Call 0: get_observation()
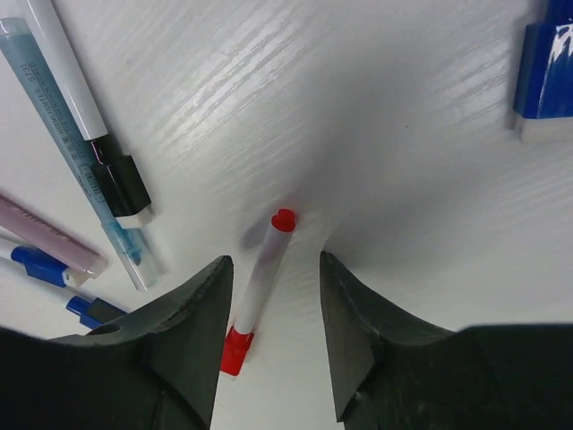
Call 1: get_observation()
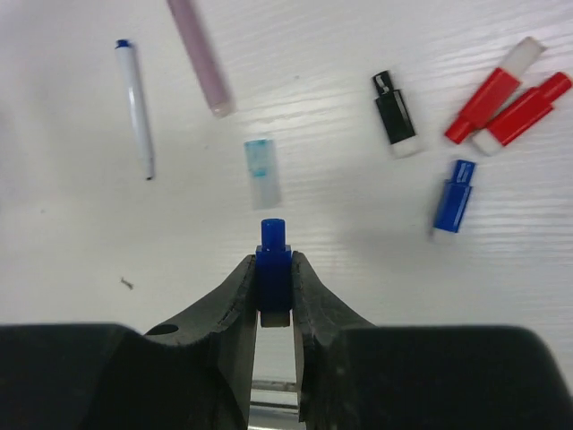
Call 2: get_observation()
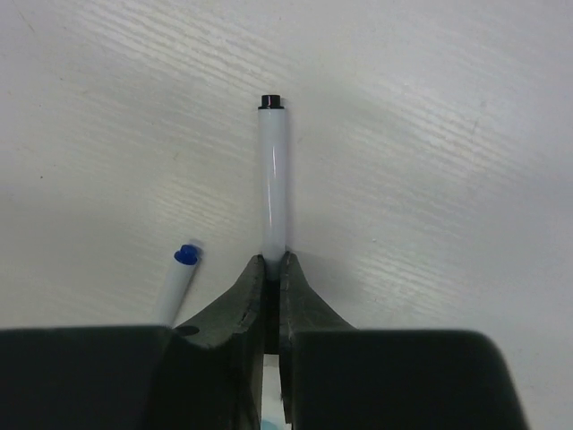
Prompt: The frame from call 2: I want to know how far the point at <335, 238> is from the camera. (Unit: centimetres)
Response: approximately 14.5cm

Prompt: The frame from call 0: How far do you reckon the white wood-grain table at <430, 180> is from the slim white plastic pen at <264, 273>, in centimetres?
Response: approximately 7.9cm

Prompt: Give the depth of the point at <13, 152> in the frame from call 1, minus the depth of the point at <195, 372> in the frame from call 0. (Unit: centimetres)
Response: 19.4cm

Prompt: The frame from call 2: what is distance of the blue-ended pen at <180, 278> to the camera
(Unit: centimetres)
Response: approximately 15.0cm

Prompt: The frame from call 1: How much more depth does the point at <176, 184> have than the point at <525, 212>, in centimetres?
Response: approximately 6.3cm

